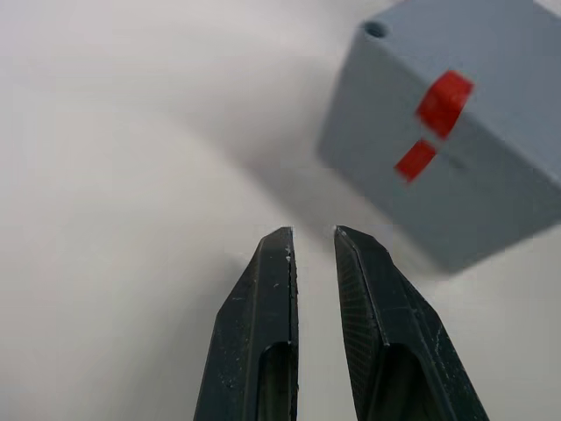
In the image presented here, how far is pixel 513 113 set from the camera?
10.2cm

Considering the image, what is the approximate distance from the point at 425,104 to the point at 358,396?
3.31 inches

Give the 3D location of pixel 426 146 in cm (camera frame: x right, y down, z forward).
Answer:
(4.8, -2.1, 11.4)

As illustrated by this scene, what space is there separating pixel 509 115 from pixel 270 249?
8.2cm

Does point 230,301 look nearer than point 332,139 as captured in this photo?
Yes

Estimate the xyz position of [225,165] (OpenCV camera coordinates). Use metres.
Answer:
(-0.023, -0.019, 0.146)

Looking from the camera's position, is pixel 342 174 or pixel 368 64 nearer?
pixel 368 64

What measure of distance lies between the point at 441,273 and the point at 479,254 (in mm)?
16

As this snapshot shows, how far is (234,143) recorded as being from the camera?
0.497ft

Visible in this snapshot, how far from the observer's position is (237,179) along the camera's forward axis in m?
0.143

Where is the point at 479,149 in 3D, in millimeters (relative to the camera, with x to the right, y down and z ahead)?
(59, -18, 102)

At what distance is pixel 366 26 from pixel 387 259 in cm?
7.8

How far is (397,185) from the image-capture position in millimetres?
134

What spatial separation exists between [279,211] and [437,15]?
91 millimetres

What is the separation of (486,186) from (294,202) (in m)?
0.068

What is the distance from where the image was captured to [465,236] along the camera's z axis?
0.126 metres

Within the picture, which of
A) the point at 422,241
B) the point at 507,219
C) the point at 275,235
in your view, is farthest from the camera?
the point at 422,241

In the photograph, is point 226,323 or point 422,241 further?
point 422,241

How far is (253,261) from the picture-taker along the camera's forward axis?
0.075 m

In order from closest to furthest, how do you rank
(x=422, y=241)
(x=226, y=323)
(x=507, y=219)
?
1. (x=226, y=323)
2. (x=507, y=219)
3. (x=422, y=241)

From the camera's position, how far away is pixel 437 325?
0.202 ft

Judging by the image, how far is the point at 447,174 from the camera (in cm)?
11.5

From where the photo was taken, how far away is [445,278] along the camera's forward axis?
0.442 feet
